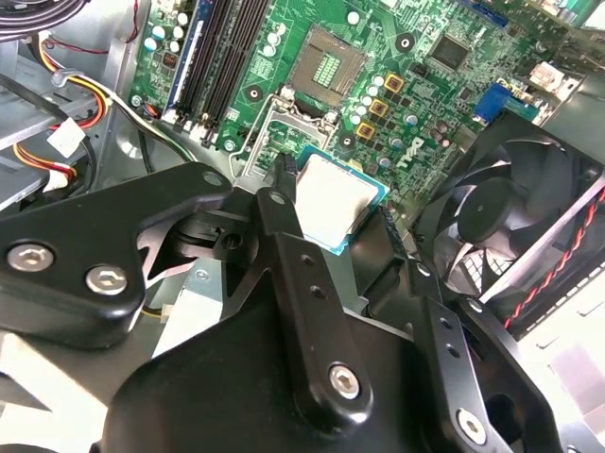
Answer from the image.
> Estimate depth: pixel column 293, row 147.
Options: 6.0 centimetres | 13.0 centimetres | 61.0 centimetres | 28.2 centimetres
28.2 centimetres
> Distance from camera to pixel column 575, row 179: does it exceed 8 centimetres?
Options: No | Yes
Yes
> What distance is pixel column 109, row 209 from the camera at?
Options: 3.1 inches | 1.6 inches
3.1 inches
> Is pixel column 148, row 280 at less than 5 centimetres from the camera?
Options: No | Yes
No
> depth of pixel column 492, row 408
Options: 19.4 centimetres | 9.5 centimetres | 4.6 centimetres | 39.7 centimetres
9.5 centimetres
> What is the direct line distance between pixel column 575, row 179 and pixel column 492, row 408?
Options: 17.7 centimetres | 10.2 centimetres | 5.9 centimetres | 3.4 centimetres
10.2 centimetres
